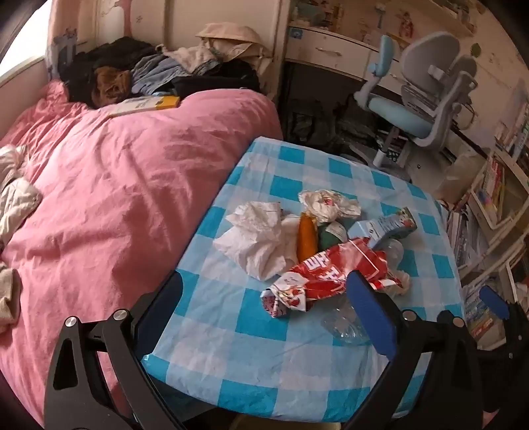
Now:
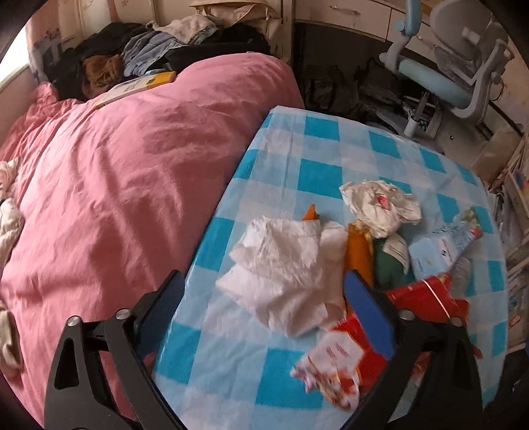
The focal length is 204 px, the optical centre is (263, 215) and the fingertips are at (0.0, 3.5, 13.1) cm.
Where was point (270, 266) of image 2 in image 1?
[249, 223]
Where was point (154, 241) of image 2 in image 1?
[171, 216]
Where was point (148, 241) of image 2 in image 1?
[167, 215]
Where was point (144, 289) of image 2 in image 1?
[162, 245]
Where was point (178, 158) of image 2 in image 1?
[189, 165]
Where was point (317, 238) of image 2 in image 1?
[278, 212]
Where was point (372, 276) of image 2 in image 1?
[316, 245]
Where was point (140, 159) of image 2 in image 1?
[162, 162]
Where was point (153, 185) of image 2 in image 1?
[172, 180]
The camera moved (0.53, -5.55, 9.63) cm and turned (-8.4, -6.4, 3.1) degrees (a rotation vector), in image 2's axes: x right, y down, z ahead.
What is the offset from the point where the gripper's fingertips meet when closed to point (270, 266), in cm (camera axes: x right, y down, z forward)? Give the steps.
Match in image 1: (249, 223)
Lens distortion: small
Corrected for the turn = (249, 223) rotated by (8.4, 6.4, -3.1) degrees = (271, 193)
Shift in y = 193 - 266 = -73 px
Pixels from centre = 193 - 215 = -22 px
Depth = (focal length * move down - pixels from centre * move ahead) / shift = (204 * (-5.55) - (-22) * 9.63) / (-73) = (-1132.2 - (-211.86)) / (-73) = -920.34 / (-73) = 12.6 cm
Right of the camera = (x - centre x) * depth / focal length = (270 - 263) * 12.6 / 204 = 0.4 cm
Down from the camera = (y - centre y) * depth / focal length = (266 - 215) * 12.6 / 204 = 3.1 cm
Offset = (right, down, depth) - fingertips = (0.4, 3.1, 12.6) - (0.0, 3.5, 13.1) = (0.4, -0.4, -0.5) cm
If I closed now, would that point be between the fingertips? yes
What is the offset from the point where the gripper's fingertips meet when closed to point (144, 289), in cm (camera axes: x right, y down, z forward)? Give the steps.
Match in image 1: (162, 245)
Lens distortion: too large to triangulate
Estimated depth: about 14.5 cm
Right of the camera: about -10.2 cm
Down from the camera: about 6.3 cm
Offset = (right, down, depth) - fingertips = (-10.2, 6.3, 14.5) - (0.0, 3.5, 13.1) = (-10.2, 2.8, 1.4) cm
If I closed now, would that point be between the fingertips? no
